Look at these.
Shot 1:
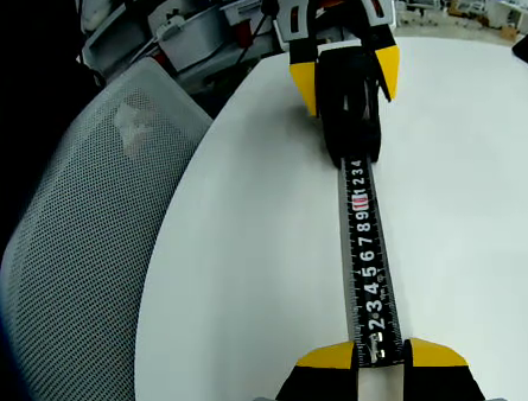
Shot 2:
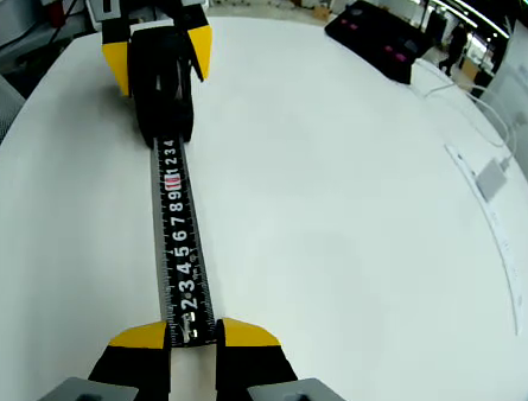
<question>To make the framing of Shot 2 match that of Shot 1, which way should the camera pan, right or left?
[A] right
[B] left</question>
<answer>B</answer>
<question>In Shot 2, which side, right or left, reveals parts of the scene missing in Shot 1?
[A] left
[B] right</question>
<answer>B</answer>
